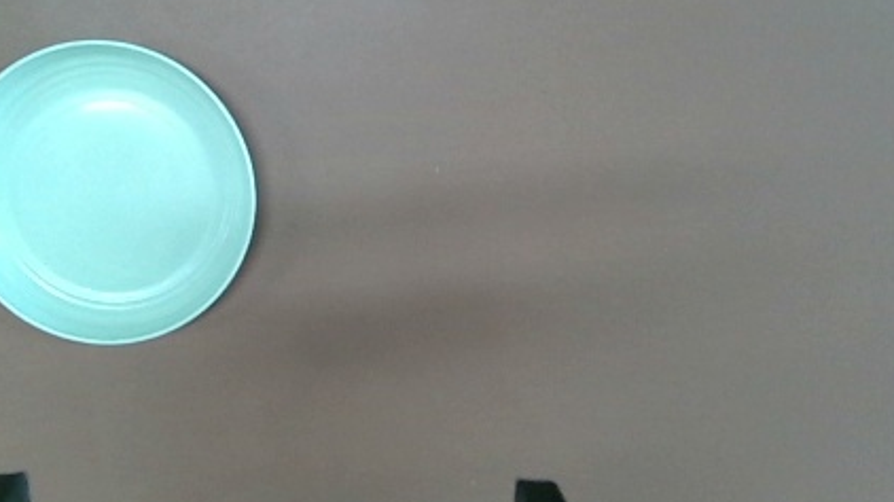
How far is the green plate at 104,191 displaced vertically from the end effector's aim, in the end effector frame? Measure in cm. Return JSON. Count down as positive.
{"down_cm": -1.9}
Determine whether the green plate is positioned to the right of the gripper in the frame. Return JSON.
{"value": false}
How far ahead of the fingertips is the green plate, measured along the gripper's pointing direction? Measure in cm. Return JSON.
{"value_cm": 38.9}
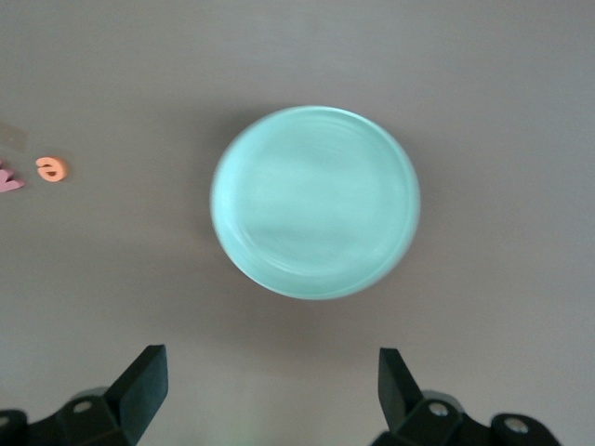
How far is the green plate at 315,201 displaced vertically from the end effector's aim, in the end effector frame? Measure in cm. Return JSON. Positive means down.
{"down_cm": -5.9}
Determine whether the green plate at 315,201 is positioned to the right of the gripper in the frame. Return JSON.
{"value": true}
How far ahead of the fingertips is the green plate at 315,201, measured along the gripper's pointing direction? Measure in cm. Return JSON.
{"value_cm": 21.4}
